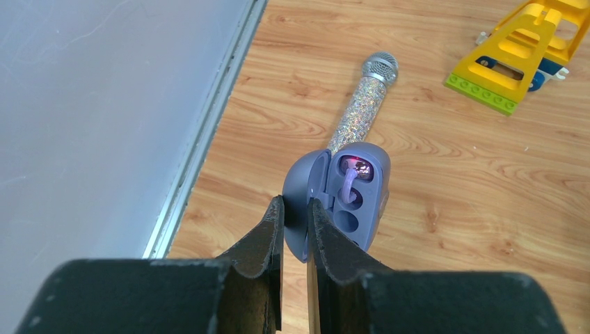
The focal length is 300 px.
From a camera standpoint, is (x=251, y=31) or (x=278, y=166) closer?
(x=278, y=166)

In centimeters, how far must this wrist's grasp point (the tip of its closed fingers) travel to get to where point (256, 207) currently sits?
27.2

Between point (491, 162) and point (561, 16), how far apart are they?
0.566 ft

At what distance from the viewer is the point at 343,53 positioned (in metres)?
0.470

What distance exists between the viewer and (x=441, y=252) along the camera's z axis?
367mm

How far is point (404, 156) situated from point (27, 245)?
0.434m

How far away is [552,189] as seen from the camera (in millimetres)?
374

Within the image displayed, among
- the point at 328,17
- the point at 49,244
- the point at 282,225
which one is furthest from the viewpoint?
the point at 328,17

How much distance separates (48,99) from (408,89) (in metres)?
0.426

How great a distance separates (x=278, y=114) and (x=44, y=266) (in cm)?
32.9

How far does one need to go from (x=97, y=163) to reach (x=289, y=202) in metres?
0.306

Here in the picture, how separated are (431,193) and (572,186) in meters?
0.170

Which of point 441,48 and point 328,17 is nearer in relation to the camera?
point 441,48

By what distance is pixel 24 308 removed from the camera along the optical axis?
30.1 centimetres

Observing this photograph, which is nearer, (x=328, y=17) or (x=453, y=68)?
(x=453, y=68)

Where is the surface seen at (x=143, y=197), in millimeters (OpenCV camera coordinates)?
(-221, 40, 423)

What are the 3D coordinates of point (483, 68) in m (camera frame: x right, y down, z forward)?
(0.245, -0.136, 0.400)

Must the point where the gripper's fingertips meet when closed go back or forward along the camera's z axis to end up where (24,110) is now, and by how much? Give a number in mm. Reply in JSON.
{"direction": "forward", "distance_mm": 109}

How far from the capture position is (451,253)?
366 mm

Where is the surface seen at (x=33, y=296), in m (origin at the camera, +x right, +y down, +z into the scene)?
(-0.274, 0.129, 0.305)

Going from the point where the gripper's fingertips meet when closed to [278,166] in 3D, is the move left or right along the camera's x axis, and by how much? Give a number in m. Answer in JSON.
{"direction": "left", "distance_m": 0.029}

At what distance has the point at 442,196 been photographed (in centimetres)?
38.7

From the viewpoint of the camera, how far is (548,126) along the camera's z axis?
0.398m

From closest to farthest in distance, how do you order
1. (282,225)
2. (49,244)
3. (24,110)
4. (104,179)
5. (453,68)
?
(282,225), (24,110), (49,244), (104,179), (453,68)

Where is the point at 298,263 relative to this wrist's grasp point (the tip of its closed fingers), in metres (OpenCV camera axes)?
(-0.001, 0.102, 0.235)

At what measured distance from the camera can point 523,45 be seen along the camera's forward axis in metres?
0.341

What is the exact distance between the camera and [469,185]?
1.271 ft
